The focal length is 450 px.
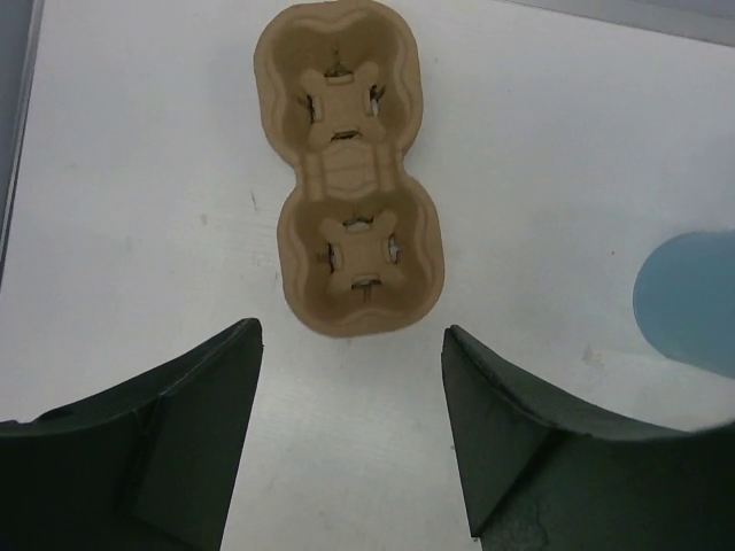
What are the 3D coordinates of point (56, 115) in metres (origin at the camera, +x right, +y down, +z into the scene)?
(-0.249, -0.133, 0.360)

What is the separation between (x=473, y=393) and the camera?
0.343 feet

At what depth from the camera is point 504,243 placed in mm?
357

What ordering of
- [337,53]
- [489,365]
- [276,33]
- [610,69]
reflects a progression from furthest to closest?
[610,69] > [337,53] > [276,33] > [489,365]

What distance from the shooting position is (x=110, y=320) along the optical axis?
0.37 m

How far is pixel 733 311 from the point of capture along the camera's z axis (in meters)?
0.25

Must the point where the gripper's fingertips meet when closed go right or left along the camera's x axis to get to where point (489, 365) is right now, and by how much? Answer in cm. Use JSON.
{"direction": "right", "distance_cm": 3.4}

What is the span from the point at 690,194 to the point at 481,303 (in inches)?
7.31

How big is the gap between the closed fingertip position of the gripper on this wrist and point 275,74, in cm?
21.3

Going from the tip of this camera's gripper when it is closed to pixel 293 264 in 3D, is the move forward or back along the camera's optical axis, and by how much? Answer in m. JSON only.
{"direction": "forward", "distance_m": 0.150}

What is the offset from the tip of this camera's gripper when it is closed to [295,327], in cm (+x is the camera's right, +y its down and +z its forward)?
(-5.1, 2.1, 21.5)

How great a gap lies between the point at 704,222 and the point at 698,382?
0.13 meters

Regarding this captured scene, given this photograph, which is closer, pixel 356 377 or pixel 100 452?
pixel 100 452

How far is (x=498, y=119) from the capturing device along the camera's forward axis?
1.158 feet

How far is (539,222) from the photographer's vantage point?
35.6cm

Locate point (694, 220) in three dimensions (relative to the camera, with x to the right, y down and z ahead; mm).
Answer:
(260, -47, 353)

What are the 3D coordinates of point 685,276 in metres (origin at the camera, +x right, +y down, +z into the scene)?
(0.216, -0.003, 0.301)

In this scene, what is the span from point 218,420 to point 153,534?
3.2 cm

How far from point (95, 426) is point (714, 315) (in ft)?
1.06

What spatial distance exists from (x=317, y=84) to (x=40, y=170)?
23.8 cm

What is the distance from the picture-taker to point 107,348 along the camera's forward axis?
368 mm

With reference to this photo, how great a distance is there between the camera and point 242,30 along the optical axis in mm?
354

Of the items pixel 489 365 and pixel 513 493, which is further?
pixel 489 365

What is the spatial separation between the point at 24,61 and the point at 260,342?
37.8 cm

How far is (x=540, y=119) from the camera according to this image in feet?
1.16

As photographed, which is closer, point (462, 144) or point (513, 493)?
point (513, 493)

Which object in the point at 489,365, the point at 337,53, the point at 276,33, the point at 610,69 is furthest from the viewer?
the point at 610,69
